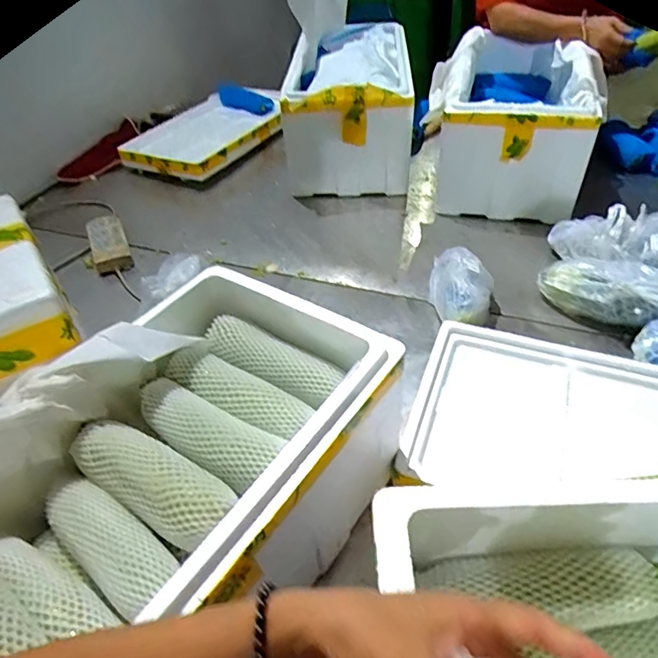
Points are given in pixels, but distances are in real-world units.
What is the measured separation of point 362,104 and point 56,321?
30.46 inches

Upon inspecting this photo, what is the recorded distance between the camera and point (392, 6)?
6.833ft

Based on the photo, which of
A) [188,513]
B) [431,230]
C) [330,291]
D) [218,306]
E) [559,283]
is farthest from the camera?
[431,230]

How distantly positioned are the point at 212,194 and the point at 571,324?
36.74 inches

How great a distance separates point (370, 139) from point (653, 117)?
748mm

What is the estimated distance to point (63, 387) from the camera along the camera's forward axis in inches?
20.04

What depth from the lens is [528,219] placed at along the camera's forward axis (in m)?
1.097

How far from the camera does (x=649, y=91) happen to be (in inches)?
85.97

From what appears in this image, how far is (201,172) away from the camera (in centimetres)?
128.3

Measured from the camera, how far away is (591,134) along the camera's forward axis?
94.3 cm

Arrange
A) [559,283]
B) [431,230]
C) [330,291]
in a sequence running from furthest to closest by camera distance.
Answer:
1. [431,230]
2. [330,291]
3. [559,283]

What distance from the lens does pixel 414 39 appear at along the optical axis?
2187 mm

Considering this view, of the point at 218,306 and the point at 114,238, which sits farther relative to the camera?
the point at 114,238

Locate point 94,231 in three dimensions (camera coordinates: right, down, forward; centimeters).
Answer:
(-51.9, -21.5, 110.7)

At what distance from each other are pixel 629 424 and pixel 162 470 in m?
0.606

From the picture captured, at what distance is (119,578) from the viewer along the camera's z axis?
0.437 meters

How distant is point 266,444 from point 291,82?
94.3 centimetres

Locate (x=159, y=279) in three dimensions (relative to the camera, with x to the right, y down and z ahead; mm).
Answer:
(-303, -88, 893)

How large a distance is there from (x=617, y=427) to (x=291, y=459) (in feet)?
1.623

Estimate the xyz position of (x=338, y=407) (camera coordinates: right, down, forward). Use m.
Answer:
(0.009, 0.074, 0.470)

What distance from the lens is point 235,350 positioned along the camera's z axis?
609mm

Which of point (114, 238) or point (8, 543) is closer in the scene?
point (8, 543)

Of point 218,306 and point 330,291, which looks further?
point 330,291
